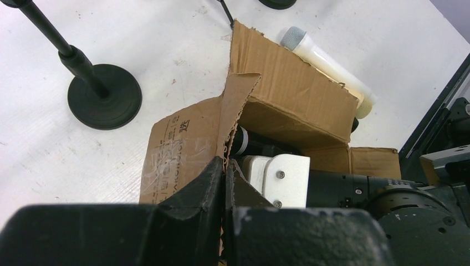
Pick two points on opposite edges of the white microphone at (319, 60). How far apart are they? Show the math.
True span ≈ 22.6 cm
Endpoints: (287, 30), (371, 110)
Span in the image = √((371 − 287)² + (110 − 30)²) = 116 px
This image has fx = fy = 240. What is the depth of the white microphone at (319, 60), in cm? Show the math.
Distance = focal length × true span / span in the image = 240 × 22.6 / 116 = 46.8 cm
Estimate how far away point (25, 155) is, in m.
0.356
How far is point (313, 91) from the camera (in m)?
0.264
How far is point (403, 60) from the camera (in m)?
0.563
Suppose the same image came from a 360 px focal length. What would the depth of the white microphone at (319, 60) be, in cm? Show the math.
Distance = focal length × true span / span in the image = 360 × 22.6 / 116 = 70.1 cm
